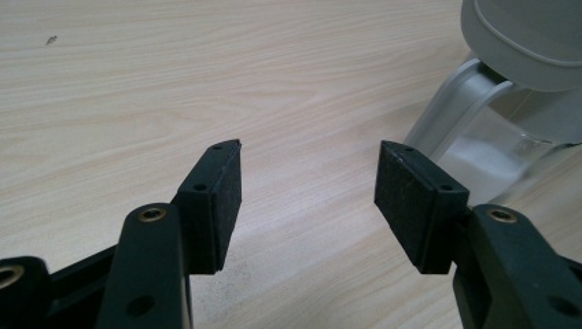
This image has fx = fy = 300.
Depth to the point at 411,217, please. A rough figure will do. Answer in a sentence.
Measured from the camera, the point at 411,217 is 3 inches away.
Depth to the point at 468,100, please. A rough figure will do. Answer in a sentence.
Measured from the camera, the point at 468,100 is 6 inches away.
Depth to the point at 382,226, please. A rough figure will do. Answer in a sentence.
Measured from the camera, the point at 382,226 is 7 inches away.
